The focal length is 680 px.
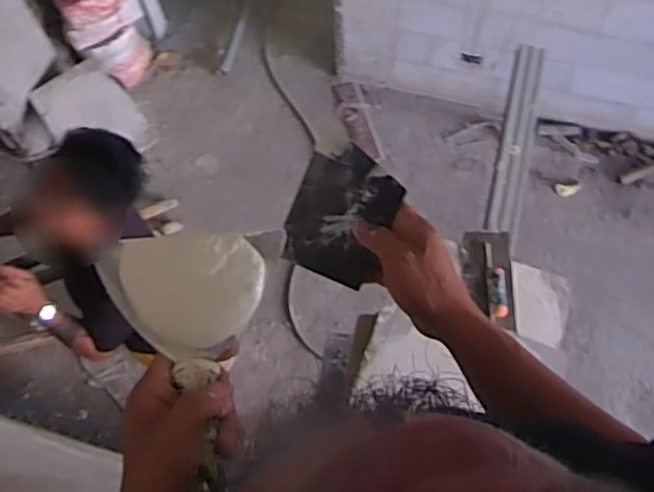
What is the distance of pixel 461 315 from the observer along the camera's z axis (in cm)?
57.6

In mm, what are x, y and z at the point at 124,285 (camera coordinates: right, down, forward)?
(-151, 29, 509)

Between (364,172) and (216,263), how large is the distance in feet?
0.605

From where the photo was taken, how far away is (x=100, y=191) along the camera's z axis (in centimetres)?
157.2

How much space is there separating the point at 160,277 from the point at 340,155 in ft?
0.693

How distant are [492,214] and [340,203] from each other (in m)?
1.292

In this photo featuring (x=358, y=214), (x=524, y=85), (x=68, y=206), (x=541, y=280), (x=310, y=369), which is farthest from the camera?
(x=310, y=369)

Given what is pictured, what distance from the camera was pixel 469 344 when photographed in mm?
578

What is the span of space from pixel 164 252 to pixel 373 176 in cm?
21.0

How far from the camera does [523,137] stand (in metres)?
1.894

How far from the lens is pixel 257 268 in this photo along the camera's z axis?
505 millimetres

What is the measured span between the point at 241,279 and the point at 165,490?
154 millimetres

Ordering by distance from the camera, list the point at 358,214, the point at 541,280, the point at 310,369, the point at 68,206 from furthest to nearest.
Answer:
the point at 310,369, the point at 541,280, the point at 68,206, the point at 358,214

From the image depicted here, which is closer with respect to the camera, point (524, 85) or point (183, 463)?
point (183, 463)

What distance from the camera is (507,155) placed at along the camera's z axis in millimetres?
1892

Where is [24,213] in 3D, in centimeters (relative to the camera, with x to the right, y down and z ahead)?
(-65.9, -7.1, 148.6)

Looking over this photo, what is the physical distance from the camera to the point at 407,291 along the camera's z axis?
59.1 centimetres

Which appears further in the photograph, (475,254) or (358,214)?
(475,254)

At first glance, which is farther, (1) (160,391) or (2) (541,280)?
(2) (541,280)

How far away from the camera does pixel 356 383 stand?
164.2 cm

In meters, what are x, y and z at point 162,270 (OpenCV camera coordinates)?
(-0.121, 0.018, 0.503)

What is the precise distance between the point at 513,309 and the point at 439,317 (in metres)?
1.194

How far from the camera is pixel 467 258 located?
1.780 meters
